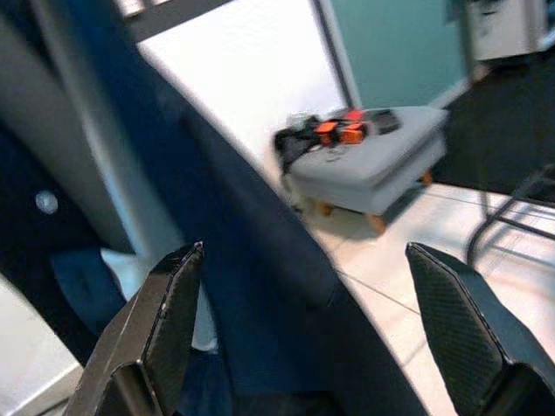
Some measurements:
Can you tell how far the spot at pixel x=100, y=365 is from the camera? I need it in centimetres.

6.7 cm

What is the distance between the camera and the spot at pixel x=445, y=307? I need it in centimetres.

8.7 cm

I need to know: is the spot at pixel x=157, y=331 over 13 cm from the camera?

no

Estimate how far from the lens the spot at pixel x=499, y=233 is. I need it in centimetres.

100.9 cm

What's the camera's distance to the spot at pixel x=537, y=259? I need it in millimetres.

938 mm

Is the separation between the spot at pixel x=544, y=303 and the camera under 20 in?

no

